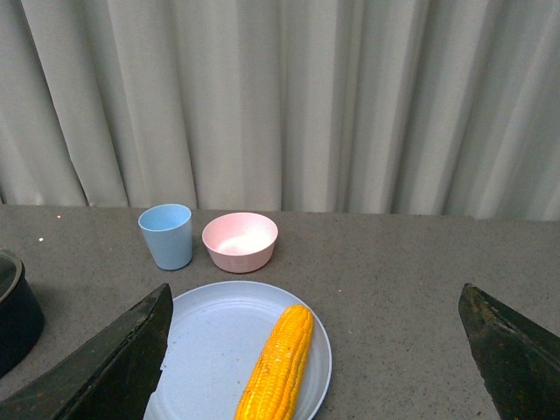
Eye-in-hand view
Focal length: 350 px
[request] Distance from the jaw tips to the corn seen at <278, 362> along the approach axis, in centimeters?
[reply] 15.1 centimeters
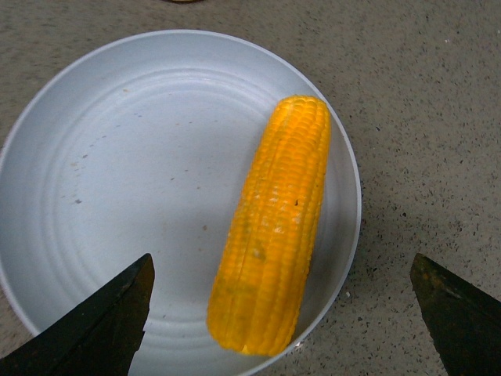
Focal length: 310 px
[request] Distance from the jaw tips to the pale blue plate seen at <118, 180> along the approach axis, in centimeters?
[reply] 11.1 centimeters
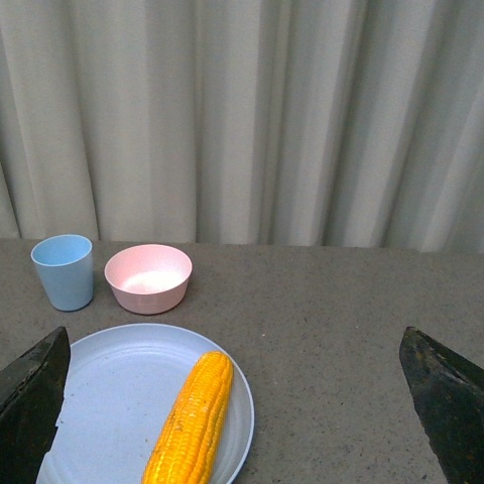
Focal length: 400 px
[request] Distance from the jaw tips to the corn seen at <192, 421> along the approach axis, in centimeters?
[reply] 14.6 centimeters
